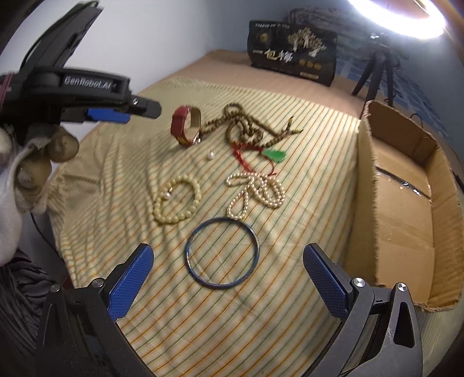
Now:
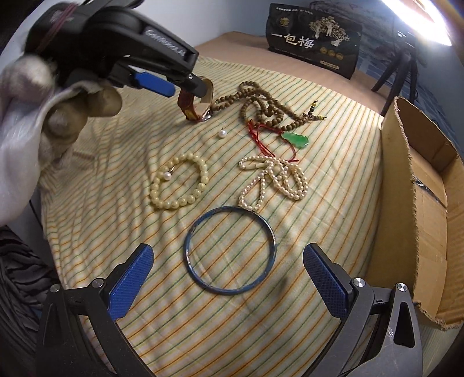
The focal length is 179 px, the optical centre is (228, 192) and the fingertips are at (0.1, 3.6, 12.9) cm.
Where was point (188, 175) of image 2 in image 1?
[184, 193]
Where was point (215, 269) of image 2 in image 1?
[211, 268]
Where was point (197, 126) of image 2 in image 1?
[189, 150]
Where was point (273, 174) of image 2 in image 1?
[255, 188]
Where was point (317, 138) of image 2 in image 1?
[294, 151]
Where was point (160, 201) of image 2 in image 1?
[163, 217]
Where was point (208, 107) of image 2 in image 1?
[197, 131]
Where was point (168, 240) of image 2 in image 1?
[171, 248]
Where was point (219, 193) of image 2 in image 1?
[211, 207]
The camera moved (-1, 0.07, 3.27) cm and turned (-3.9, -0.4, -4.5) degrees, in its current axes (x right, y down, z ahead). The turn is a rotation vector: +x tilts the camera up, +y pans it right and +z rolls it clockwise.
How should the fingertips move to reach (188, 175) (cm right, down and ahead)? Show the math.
Same point in image 1: (184, 193)
Lens distortion: small
Without the rotation = (184, 193) rotated by (3.9, 0.4, 4.5) degrees = (186, 177)
Parallax in x = 186 - 188 = -2 px, too small to triangulate
Depth by eye ≈ 17.1 cm
Right of the camera ≈ -3.9 cm
Down from the camera ≈ -1.8 cm
Offset = (right, down, depth) - fingertips = (-3.9, -1.8, 17.1) - (0.1, 3.6, 12.9) = (-4.0, -5.4, 4.2) cm
Would closing now pinch that exact spot? no
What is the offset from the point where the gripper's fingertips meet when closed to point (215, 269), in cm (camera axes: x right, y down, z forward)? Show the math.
Same point in image 1: (211, 268)
Lens distortion: small
Without the rotation = (211, 268) rotated by (3.9, 0.4, 4.5) degrees = (207, 253)
Parallax in y = 253 - 269 = -16 px
Pixels from centre = 253 - 192 = 61 px
Depth = (focal length × move down - pixels from centre × move ahead) / parallax = (179 × 0.07 - 61 × 3.27) / (-16) = (12.53 - 199.47) / (-16) = -186.94 / (-16) = 11.7 cm
Right of the camera ≈ -0.9 cm
Down from the camera ≈ 5.3 cm
Offset = (right, down, depth) - fingertips = (-0.9, 5.3, 11.7) - (0.1, 3.6, 12.9) = (-1.0, 1.7, -1.2) cm
Would closing now pinch that exact spot? maybe
